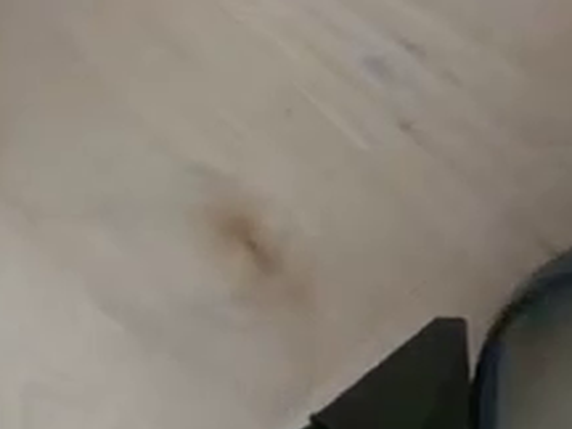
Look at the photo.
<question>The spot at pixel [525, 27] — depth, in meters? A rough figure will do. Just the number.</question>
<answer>0.10</answer>
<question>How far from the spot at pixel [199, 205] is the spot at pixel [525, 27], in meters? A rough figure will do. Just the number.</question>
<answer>0.05</answer>
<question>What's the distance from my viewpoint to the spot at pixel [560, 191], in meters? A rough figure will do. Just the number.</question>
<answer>0.10</answer>
